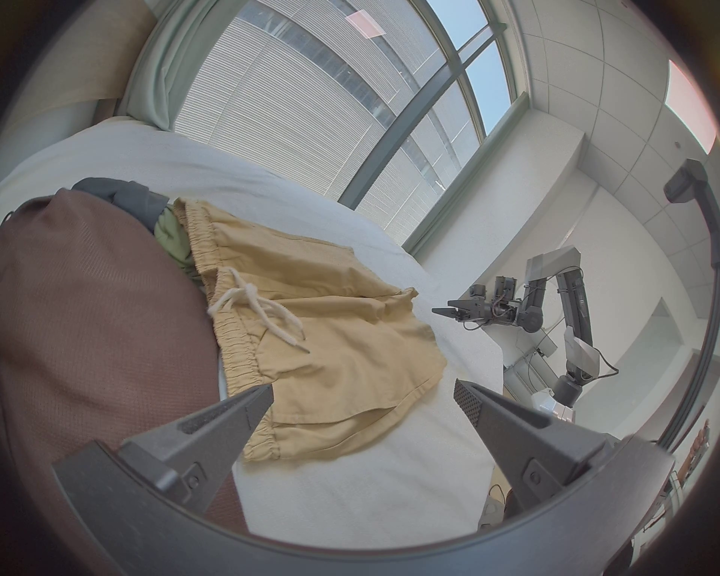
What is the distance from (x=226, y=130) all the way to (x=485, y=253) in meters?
2.368

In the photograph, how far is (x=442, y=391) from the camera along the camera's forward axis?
32.8 cm

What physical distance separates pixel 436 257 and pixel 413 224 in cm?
45.9

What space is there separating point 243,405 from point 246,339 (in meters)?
0.108

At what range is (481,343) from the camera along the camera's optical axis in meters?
0.788

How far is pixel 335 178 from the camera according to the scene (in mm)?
1378

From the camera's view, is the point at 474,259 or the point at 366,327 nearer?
the point at 366,327

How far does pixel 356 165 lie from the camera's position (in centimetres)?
138.7

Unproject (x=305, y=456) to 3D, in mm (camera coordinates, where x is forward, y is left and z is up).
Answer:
(127, 45, -140)

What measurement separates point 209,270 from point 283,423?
16.2 cm

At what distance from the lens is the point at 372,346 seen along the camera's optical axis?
0.274m

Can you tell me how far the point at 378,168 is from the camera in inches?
53.20

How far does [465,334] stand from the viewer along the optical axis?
719 millimetres

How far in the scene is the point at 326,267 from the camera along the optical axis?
11.18 inches

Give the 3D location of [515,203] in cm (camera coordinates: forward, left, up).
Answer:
(158.7, -163.5, 88.5)

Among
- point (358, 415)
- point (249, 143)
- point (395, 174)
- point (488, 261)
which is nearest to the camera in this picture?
point (358, 415)

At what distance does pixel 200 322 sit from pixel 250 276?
7.8cm

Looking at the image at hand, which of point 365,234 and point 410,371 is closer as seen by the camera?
point 410,371

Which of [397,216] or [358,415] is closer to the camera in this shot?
[358,415]

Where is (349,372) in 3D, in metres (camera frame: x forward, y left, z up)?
(0.221, 0.012, -0.101)

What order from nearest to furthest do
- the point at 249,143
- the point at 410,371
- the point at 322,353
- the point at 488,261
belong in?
the point at 322,353
the point at 410,371
the point at 249,143
the point at 488,261

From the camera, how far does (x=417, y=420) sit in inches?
9.26

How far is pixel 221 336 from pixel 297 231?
1.260 ft
